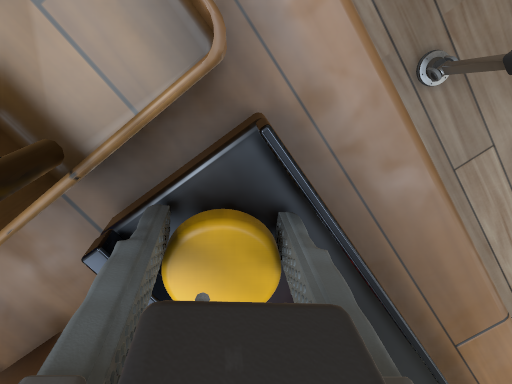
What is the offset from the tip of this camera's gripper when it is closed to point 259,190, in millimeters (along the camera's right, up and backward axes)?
(18, 17, -3)

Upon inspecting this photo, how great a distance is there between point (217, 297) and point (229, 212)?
40mm

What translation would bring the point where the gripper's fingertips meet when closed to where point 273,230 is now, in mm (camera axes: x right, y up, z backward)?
(26, -5, -12)

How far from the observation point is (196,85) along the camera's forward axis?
17.2cm

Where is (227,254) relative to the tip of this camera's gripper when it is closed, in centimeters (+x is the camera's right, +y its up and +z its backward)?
(0.4, -1.1, 2.6)

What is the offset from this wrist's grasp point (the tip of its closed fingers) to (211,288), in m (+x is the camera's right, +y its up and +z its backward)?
(-0.004, -0.027, 0.020)

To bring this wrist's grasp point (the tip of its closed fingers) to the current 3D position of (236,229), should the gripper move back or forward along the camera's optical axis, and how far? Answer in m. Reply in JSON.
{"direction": "back", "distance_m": 0.030}

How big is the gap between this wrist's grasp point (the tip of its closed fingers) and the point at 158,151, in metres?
0.06

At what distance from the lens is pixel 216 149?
0.16 metres

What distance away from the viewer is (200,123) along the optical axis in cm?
17.9

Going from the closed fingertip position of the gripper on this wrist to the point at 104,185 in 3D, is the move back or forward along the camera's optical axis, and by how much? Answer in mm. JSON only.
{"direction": "forward", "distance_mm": 21}

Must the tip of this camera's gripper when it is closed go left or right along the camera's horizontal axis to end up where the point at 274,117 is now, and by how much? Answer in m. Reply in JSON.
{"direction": "right", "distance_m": 0.026}

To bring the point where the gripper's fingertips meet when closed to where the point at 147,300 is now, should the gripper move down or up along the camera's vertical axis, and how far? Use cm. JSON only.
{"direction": "down", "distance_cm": 2.2}

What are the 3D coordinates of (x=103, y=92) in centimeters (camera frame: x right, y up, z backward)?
(-7.8, 5.1, -16.7)

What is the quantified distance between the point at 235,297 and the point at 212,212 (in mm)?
41

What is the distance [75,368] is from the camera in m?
0.07

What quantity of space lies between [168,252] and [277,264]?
48mm

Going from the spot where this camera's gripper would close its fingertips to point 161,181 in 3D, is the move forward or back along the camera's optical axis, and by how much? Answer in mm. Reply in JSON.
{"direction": "forward", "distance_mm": 23}

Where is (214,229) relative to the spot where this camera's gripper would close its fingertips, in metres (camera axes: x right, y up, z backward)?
(-0.001, 0.000, 0.031)

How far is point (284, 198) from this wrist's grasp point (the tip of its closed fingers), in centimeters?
3.4
